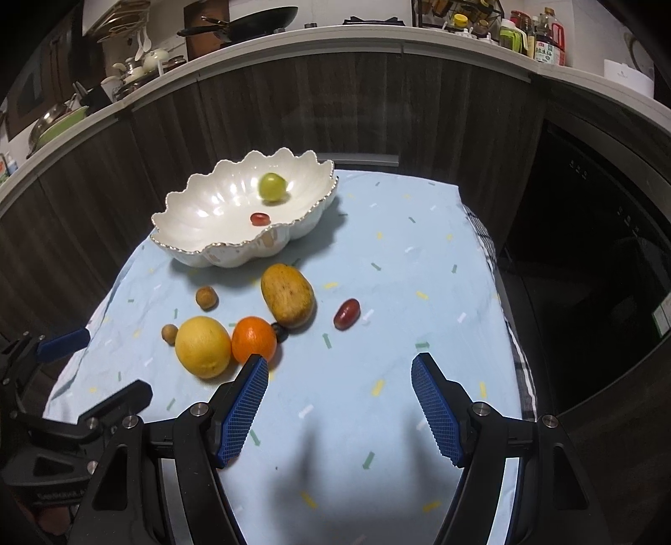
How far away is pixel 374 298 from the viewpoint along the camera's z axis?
0.268m

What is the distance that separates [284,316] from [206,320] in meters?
0.072

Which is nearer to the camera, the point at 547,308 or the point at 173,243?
the point at 173,243

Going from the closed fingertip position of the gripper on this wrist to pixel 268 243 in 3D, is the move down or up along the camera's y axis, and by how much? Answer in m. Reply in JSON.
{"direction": "up", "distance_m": 0.085}

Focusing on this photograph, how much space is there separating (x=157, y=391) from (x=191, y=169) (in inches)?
32.98

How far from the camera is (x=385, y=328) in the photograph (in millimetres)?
243

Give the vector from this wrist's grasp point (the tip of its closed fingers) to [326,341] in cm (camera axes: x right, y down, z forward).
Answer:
(-1.3, 1.2, 11.1)

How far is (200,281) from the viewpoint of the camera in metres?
0.301

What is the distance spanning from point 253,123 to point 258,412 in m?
0.748

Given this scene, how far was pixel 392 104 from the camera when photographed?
533 mm

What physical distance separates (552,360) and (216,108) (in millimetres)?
1159

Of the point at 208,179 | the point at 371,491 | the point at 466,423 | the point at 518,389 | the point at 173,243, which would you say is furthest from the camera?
the point at 208,179

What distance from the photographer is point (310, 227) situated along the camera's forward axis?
29.8cm

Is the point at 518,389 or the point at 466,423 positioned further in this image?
the point at 518,389

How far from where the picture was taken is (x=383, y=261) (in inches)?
11.97

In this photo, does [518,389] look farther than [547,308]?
No

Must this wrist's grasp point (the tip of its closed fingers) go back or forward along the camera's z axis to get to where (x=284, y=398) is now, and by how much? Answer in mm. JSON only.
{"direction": "forward", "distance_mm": 75}

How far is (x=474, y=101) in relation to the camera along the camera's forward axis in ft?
1.536

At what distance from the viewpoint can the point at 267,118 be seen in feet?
1.971

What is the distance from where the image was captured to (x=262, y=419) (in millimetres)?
191

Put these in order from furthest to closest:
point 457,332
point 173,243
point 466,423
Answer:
1. point 173,243
2. point 457,332
3. point 466,423

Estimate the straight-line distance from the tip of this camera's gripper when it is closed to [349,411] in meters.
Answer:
0.091

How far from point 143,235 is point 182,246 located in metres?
0.777

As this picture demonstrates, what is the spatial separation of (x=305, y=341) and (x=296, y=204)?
237 mm

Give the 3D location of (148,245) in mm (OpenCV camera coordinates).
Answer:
(-328, -75, 352)

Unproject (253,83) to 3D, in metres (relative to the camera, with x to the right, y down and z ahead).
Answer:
(-0.235, -0.568, 0.514)

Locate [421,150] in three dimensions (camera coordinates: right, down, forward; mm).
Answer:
(229, -387, 619)
